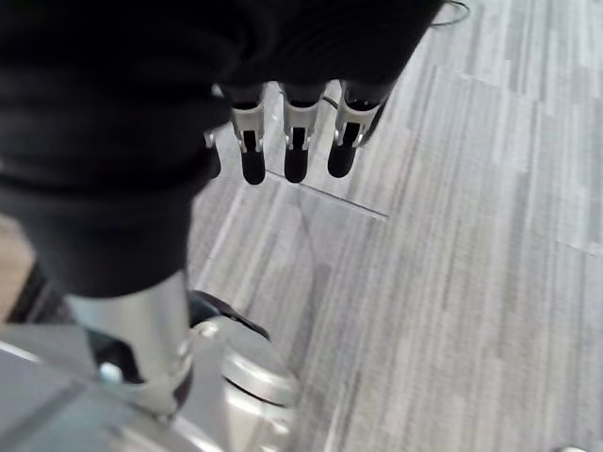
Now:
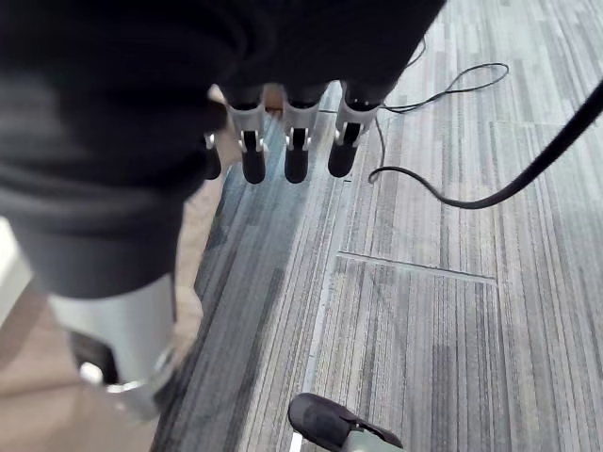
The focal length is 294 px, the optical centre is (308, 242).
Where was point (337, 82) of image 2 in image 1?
on the gripper
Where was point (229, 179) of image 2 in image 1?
hidden
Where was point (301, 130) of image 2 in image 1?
on the gripper
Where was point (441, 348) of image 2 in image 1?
on the gripper
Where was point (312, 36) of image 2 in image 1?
on the gripper
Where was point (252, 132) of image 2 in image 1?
on the gripper
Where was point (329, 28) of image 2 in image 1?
on the gripper
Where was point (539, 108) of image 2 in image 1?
on the gripper
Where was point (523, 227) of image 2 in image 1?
on the gripper
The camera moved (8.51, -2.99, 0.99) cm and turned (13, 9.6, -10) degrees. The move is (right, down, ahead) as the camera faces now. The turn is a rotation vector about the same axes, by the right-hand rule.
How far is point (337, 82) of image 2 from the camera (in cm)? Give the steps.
Match in image 1: it moves with the camera, so can't triangulate
Depth by eye ≈ 7.4 cm
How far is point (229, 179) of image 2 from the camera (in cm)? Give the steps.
Match in image 1: hidden, so can't triangulate
Depth by eye ≈ 70.3 cm
